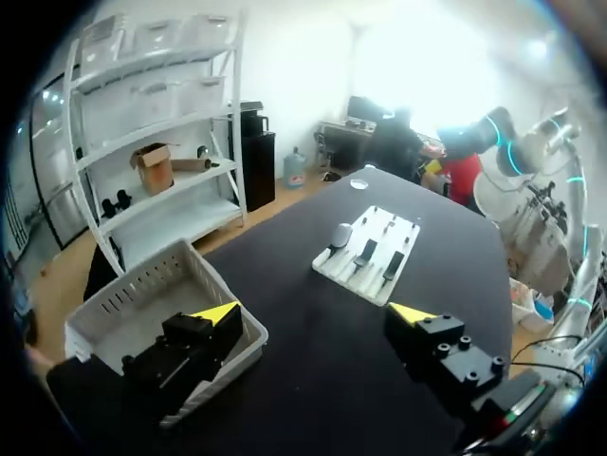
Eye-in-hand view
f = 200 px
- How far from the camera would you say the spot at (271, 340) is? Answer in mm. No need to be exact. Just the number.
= 256
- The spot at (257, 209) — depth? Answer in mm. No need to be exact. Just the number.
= 1909
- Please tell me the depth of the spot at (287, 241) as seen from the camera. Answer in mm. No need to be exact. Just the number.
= 432
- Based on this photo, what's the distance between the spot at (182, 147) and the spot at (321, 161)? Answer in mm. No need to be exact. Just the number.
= 1959
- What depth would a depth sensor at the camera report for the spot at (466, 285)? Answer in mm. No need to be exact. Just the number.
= 340
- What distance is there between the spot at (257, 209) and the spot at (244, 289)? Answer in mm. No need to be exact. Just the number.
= 1671
